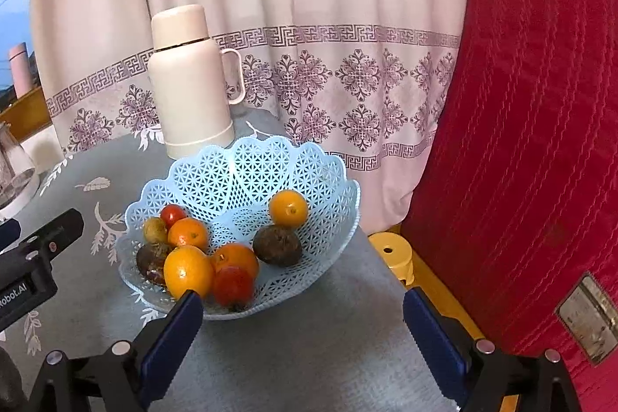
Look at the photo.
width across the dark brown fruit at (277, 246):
40 millimetres
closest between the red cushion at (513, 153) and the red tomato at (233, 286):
the red tomato
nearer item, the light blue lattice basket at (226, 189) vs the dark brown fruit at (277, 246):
the dark brown fruit
